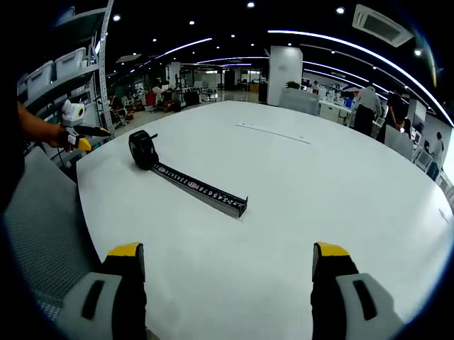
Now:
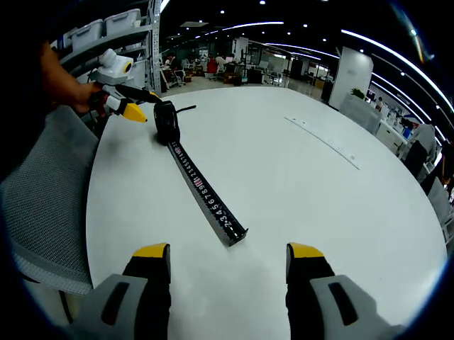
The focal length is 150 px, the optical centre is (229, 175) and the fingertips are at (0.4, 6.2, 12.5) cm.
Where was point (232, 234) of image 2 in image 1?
[238, 207]
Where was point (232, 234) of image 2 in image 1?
[237, 206]
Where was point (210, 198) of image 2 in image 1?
[208, 191]
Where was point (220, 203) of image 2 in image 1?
[217, 191]
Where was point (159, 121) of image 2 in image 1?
[139, 149]
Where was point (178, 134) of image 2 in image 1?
[157, 157]
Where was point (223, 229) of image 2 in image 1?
[230, 206]
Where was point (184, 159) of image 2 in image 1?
[171, 173]
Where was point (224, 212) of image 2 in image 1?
[224, 196]
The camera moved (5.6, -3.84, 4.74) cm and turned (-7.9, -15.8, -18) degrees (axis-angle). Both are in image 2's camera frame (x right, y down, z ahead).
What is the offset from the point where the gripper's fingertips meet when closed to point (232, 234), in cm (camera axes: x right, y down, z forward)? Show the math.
In image 1: (238, 207)
Lens distortion: small
With the camera's turn undone = (238, 207) rotated by (7.9, 15.8, 18) degrees = (272, 195)
Parallax in x = 272 − 232 = 40 px
Pixels from centre = 272 − 229 = 43 px
Depth = (focal length × move right − pixels from centre × move ahead) / parallax = (150 × 5.6 − 43 × 4.74) / 40 = (840 − 203.82) / 40 = 636.18 / 40 = 15.9 cm
Right of the camera ≈ 0.3 cm
Down from the camera ≈ 6.7 cm
Offset = (right, down, depth) − fingertips = (0.3, 6.7, 15.9) − (0.4, 6.2, 12.5) = (-0.1, 0.5, 3.4) cm
Between the fingers? no
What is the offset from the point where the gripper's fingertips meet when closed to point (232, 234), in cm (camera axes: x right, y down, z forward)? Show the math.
In image 1: (237, 206)
Lens distortion: small
With the camera's turn undone = (237, 206) rotated by (7.9, 15.8, 18) degrees = (272, 194)
Parallax in x = 272 − 232 = 40 px
Pixels from centre = 272 − 229 = 43 px
Depth = (focal length × move right − pixels from centre × move ahead) / parallax = (150 × 5.6 − 43 × 4.74) / 40 = (840 − 203.82) / 40 = 636.18 / 40 = 15.9 cm
Right of the camera ≈ 0.3 cm
Down from the camera ≈ 6.6 cm
Offset = (right, down, depth) − fingertips = (0.3, 6.6, 15.9) − (0.4, 6.2, 12.5) = (-0.1, 0.4, 3.4) cm
Between the fingers? no
